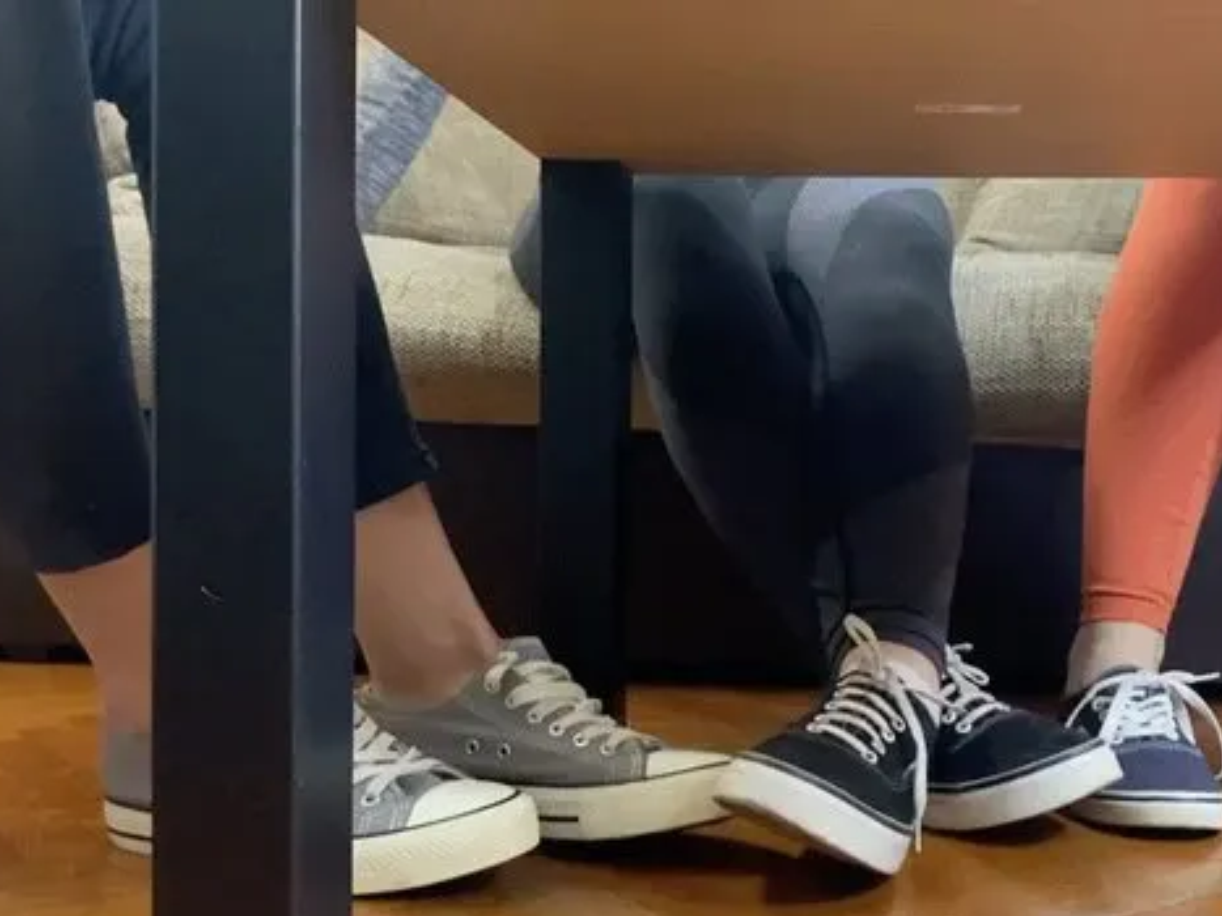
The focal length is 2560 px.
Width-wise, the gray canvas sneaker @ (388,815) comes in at 0.3ft.
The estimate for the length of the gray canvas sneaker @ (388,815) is 0.8ft.
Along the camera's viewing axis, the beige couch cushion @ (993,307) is 6.6ft out.
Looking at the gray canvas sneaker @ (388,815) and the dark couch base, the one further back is the dark couch base.
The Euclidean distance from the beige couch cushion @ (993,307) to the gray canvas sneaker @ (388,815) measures 2.7ft.
